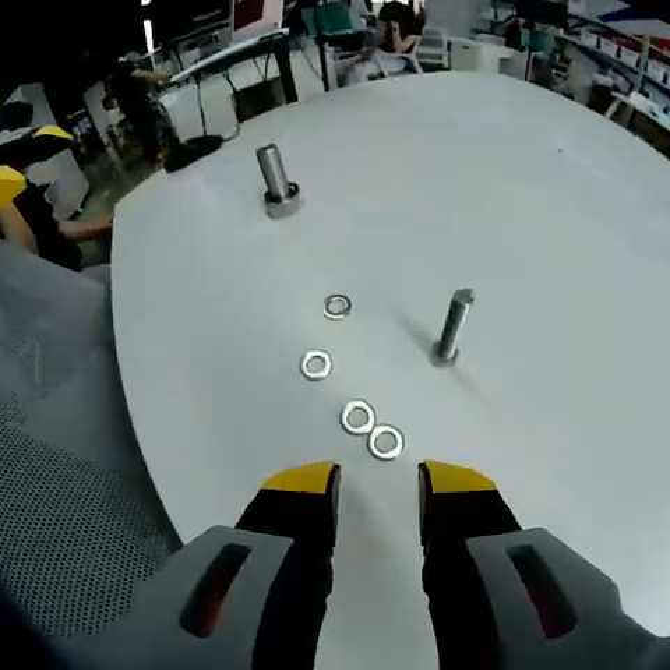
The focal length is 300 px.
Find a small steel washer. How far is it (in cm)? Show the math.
Location: (381, 429)
Opposite edges: (369, 434), (401, 450)
Size in pixels = sqrt((401 - 369)^2 + (450 - 434)^2) = 36 px
Actual size: about 1.8 cm
Depth = focal length * actual size / size in pixels = 300 * 1.8 / 36 = 15.0 cm
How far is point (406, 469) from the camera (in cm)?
13.8
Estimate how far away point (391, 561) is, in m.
0.114
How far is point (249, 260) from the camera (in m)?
0.221
